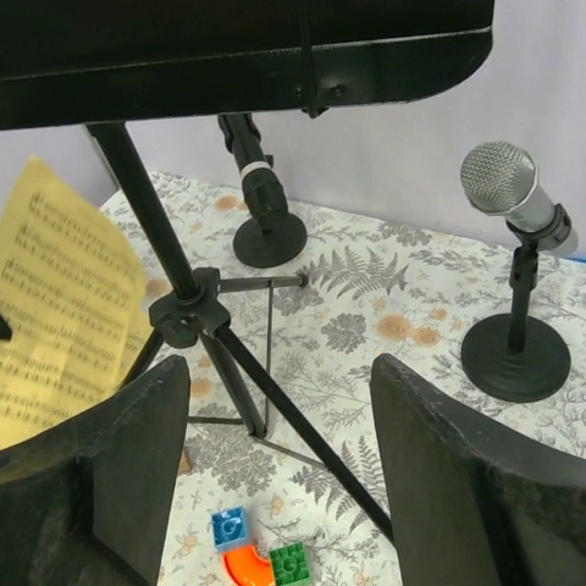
Which is nearer to bumping into the bottom border of the picture: the silver microphone at column 504, row 194 or the orange curved block at column 239, row 558?
=> The orange curved block
Measuring in pixels up from the bottom edge of the photo, is the orange curved block at column 239, row 558 at a greater height than the silver microphone at column 504, row 194?
=> No
If I widen the canvas only on the side opposite where the silver microphone at column 504, row 194 lies relative to the gripper, do I extend the left or right edge?
=> Left
